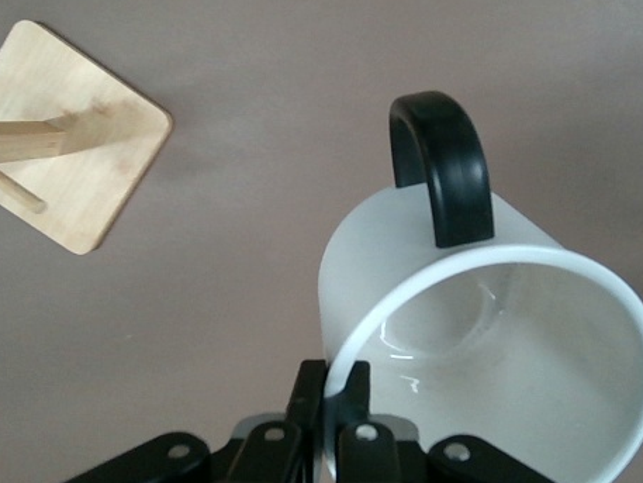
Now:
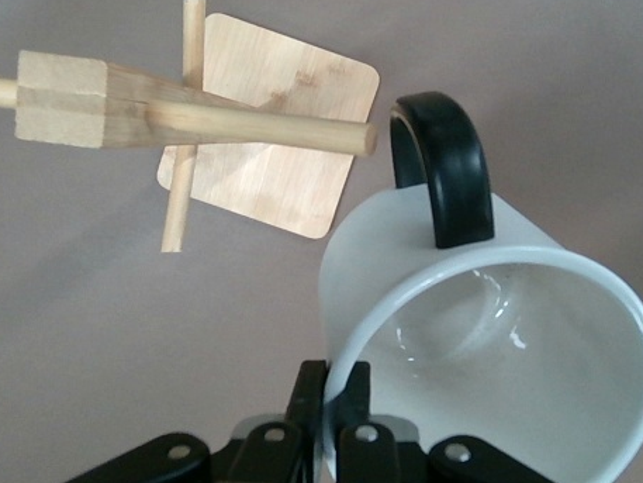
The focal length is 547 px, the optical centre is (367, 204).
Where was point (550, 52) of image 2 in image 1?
[338, 146]
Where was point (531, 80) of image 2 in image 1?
[314, 166]
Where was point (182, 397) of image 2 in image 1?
out of view
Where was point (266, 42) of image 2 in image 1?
[70, 62]
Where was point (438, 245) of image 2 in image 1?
moved
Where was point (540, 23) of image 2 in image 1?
[336, 116]
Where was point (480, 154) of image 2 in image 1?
moved
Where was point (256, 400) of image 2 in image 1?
out of view
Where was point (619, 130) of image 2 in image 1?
hidden
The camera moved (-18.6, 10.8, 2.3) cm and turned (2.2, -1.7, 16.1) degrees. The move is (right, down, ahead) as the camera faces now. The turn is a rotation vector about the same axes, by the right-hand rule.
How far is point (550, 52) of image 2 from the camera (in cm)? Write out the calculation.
Same point in image 1: (338, 146)
Lens distortion: small
Without the rotation = (338, 146) rotated by (-2.2, 1.7, -16.1) degrees = (342, 175)
Parallax in x = 342 - 550 = -208 px
Pixels from centre = 342 - 367 = -25 px
Depth = (focal length * move right - pixels from centre * move ahead) / parallax = (547 * (-18.6) - (-25) * 2.3) / (-208) = (-10174.2 - (-57.5)) / (-208) = -10116.7 / (-208) = 48.6 cm
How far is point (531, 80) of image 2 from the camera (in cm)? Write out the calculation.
Same point in image 1: (314, 166)
Lens distortion: small
Without the rotation = (314, 166) rotated by (-2.2, 1.7, -16.1) degrees = (325, 201)
Parallax in x = 325 - 531 = -206 px
Pixels from centre = 325 - 367 = -42 px
Depth = (focal length * move right - pixels from centre * move ahead) / parallax = (547 * (-18.6) - (-42) * 2.3) / (-206) = (-10174.2 - (-96.6)) / (-206) = -10077.6 / (-206) = 48.9 cm
